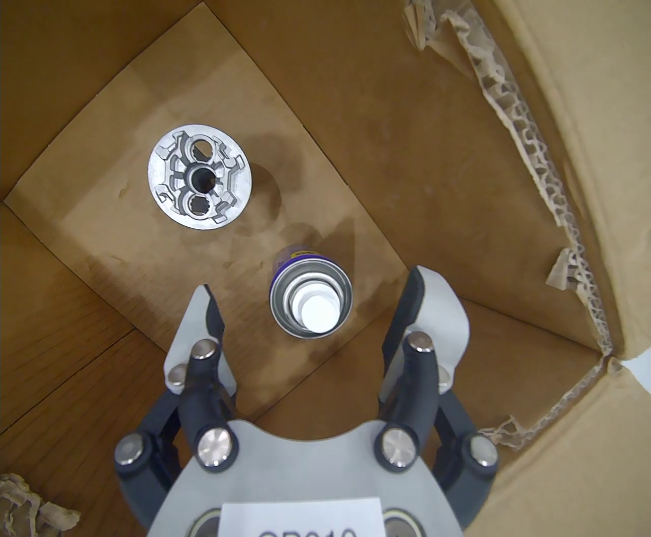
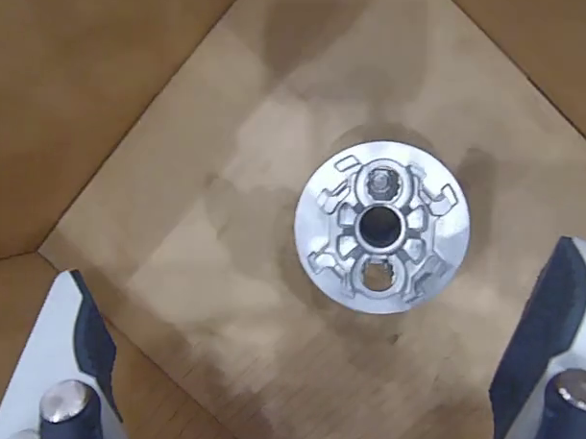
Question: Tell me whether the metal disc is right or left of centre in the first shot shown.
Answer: left

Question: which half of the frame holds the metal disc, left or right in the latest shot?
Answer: right

